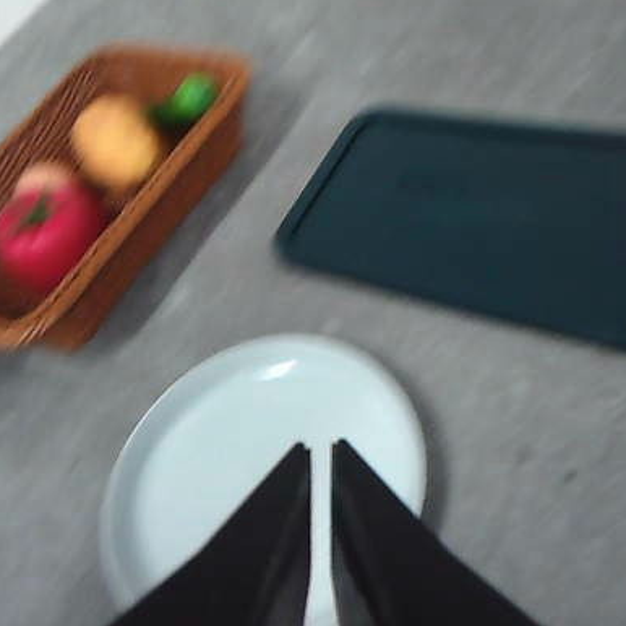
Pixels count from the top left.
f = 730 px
**Are my finger tips less than 20 centimeters off from the white plate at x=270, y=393?**
No

